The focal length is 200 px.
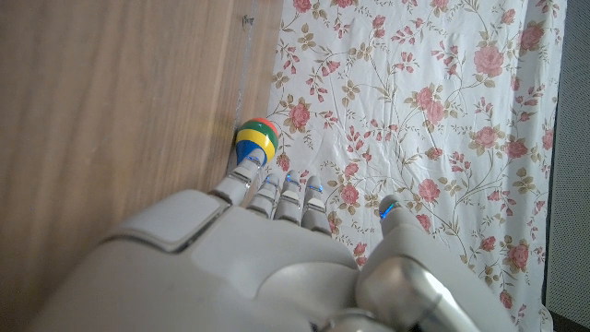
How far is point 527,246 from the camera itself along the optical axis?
1.916 ft

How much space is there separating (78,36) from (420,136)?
0.661 m

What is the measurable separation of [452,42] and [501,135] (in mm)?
279

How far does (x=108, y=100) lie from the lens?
8.5 cm

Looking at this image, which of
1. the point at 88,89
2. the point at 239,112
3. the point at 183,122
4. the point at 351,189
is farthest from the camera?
the point at 351,189

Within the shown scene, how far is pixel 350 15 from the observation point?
0.571 m

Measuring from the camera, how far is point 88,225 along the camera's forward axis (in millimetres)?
85

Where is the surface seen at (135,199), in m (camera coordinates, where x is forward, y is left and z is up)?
(0.109, 0.087, -0.013)

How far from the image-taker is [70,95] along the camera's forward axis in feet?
0.233

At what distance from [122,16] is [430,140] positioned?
66.7 cm

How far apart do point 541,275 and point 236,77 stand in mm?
934

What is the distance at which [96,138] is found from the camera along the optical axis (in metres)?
0.082

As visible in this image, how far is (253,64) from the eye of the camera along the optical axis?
318mm

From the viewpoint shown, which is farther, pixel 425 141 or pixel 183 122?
pixel 425 141

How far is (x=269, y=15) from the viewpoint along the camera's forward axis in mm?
390

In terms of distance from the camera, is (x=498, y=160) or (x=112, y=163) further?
(x=498, y=160)

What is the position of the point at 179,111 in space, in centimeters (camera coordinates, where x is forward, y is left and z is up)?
(13.8, 8.1, 3.9)

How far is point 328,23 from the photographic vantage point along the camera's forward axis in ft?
1.863

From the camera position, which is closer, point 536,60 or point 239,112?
point 239,112

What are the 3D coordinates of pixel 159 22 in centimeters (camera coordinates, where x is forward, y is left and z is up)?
(10.7, 7.3, 7.3)

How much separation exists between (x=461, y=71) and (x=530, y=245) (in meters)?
0.503

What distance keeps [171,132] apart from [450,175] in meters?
0.682

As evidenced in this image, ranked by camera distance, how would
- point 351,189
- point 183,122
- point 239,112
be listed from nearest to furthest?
point 183,122 < point 239,112 < point 351,189
